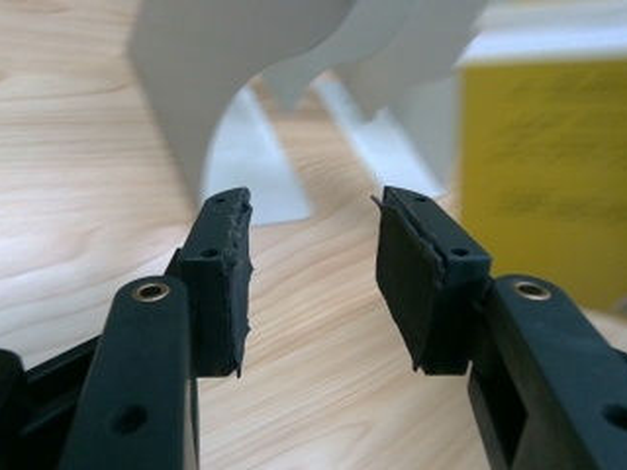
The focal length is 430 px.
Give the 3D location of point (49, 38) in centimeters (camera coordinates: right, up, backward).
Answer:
(-14.7, 11.0, -22.5)

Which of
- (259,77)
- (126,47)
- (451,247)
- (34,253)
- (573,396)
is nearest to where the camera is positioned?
(573,396)

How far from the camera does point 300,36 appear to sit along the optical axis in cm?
15.5

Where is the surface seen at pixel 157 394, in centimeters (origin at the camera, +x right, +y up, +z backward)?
(-2.0, -2.0, -5.3)

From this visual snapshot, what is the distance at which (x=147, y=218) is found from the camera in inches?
7.88

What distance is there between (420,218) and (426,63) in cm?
25.4

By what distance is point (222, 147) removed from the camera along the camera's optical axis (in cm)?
25.2

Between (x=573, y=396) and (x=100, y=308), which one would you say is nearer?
(x=573, y=396)

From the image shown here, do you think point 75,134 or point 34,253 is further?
point 75,134

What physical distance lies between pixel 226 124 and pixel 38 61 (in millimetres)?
107

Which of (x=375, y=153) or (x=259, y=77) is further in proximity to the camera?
(x=375, y=153)

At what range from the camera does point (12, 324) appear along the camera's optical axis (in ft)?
0.476

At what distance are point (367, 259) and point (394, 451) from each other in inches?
4.40

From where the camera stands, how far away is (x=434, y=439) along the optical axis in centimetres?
22.8

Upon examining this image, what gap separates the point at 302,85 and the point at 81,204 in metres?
0.159

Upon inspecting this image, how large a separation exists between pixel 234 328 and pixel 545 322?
0.178 ft

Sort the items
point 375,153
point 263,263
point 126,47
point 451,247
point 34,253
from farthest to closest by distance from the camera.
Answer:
point 375,153 > point 126,47 > point 263,263 > point 34,253 > point 451,247

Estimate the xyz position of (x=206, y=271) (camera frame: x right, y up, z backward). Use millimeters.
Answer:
(-20, -7, -78)

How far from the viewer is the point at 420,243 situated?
0.087m

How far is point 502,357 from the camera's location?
7.6 centimetres

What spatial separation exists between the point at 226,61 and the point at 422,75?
17.9 cm

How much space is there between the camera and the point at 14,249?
0.158 m

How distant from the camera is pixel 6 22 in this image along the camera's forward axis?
0.700 feet
